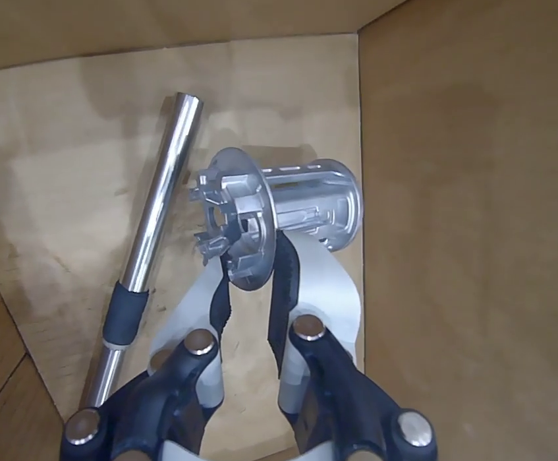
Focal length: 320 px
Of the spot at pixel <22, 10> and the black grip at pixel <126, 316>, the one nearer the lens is the spot at pixel <22, 10>.
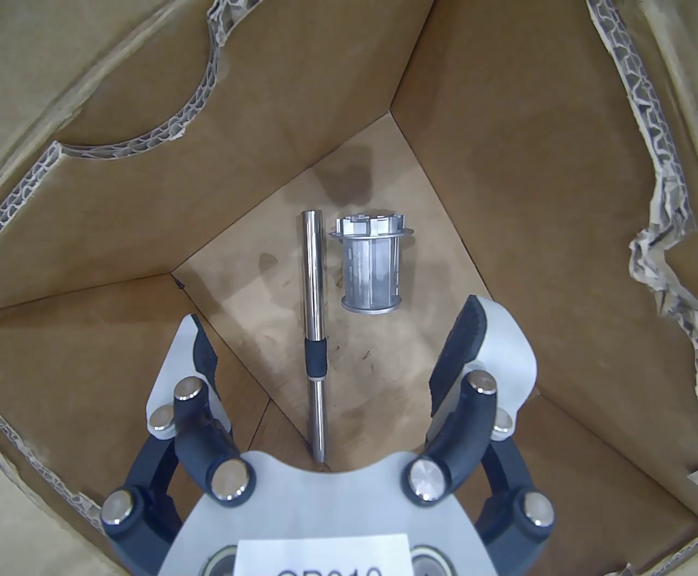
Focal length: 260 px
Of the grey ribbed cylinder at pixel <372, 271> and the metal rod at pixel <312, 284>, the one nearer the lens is the grey ribbed cylinder.
